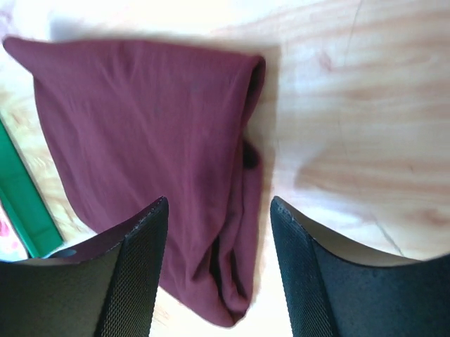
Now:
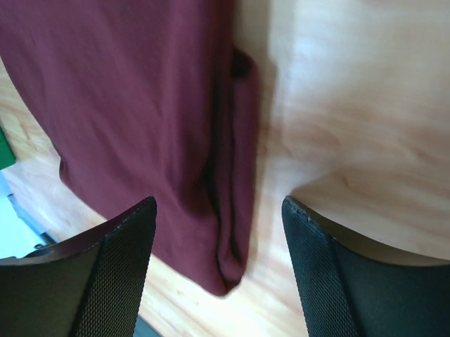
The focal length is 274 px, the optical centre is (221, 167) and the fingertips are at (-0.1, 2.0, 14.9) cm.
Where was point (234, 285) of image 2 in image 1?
[240, 317]
